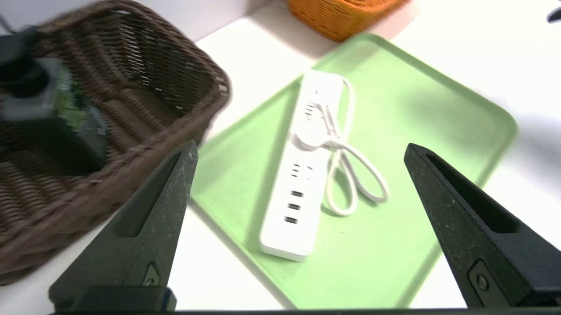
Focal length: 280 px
Compute the depth of point [254, 197] in camera coordinates. Report lengths in centimeters.
About 31.3 cm.
how far between point [269, 106] and point [452, 121]
Report lengths in centimeters.
About 25.0 cm.
depth from camera for point [352, 79]
Report lengths in centimeters.
About 41.4 cm.
Can you tell me whether point [383, 84] or point [141, 208] is closer to the camera?
Point [141, 208].
What distance separates point [269, 106] from the camera? Report lengths in centimeters.
About 37.5 cm.
If I'm looking through this camera, how far away is point [452, 121]? Report lengths in centimeters.
About 38.3 cm.
From this vantage point, how far off is point [120, 98]? Report lengths in centimeters.
About 35.8 cm.
